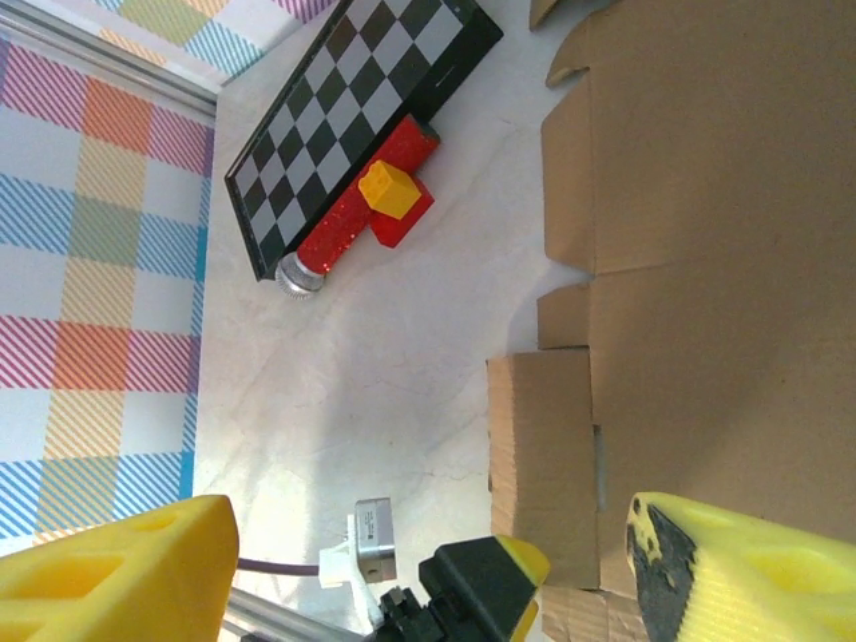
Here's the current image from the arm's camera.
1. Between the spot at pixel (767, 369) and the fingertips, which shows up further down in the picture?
The fingertips
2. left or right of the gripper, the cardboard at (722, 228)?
Right
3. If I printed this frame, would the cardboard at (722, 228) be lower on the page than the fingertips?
No
